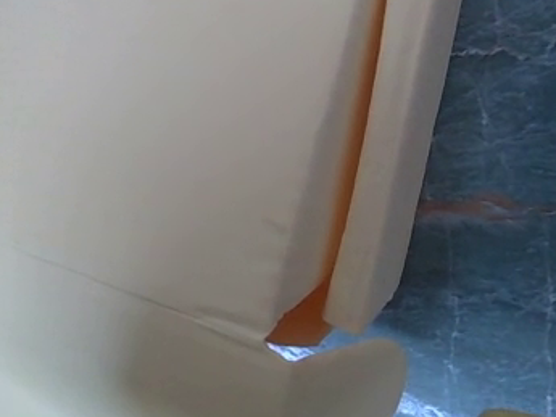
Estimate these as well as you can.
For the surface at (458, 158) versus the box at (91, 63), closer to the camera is the box at (91, 63).
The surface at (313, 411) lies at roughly 11 cm from the camera.
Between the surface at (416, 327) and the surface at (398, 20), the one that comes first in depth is the surface at (398, 20).
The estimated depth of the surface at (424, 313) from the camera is 14 cm.
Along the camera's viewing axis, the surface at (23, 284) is 12 cm out.
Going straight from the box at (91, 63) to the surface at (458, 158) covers 8 cm.
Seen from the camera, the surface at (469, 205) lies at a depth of 14 cm.
